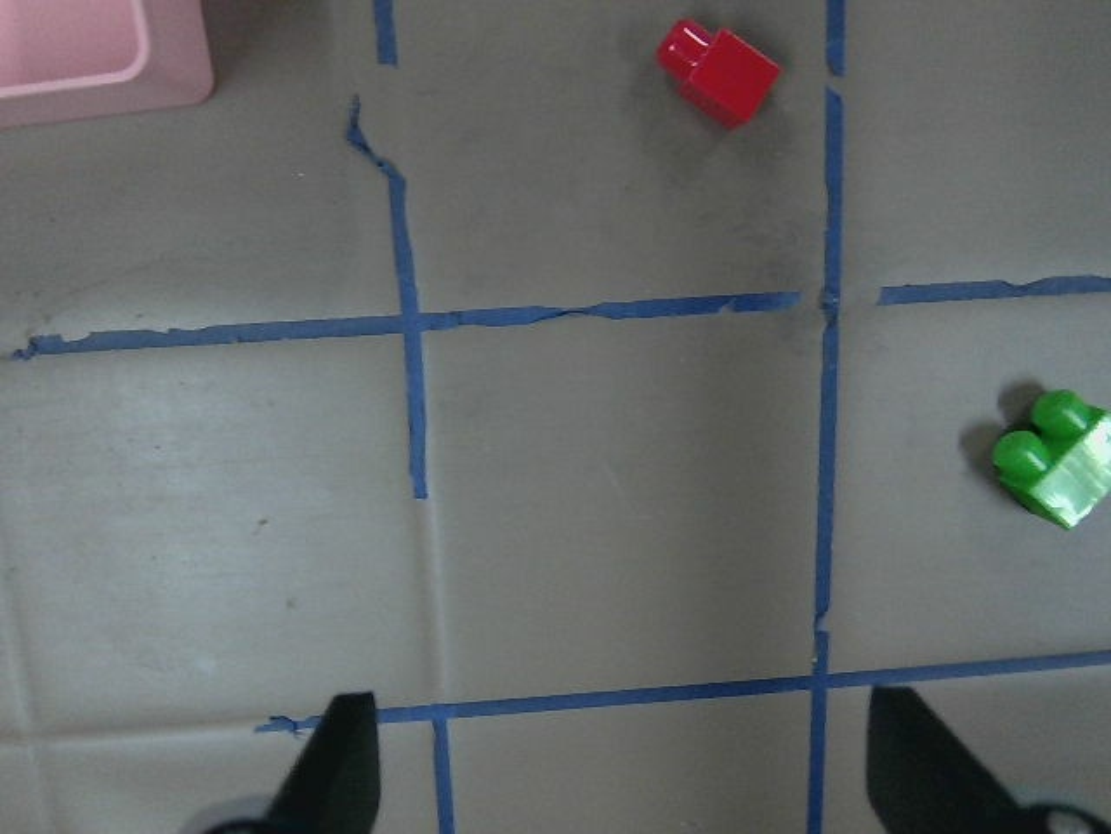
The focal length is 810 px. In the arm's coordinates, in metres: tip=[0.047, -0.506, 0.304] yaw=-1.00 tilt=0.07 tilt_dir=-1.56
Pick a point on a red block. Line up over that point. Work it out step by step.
Red block: at (726, 77)
Going straight down, the gripper lands at: (553, 445)
Error right in the picture ≈ 0.089 m
Error up in the picture ≈ 0.190 m
Picture right, in the arm's axes = (cos(yaw), sin(yaw)) = (cos(-1.00), sin(-1.00)) = (0.540, -0.841)
Picture up, in the arm's axes = (-sin(yaw), cos(yaw)) = (0.841, 0.540)
Move = error right × picture right + error up × picture up = 0.089 × (0.540, -0.841) + 0.190 × (0.841, 0.540) = (0.208, 0.028) m
Goal = tip + move = (0.047, -0.506) + (0.208, 0.028) = (0.255, -0.478) m
Length of the move = √(0.208² + 0.028²) = 0.210 m
Lined up before the move (within 0.02 m)? 0.210 ≥ 0.02, so no
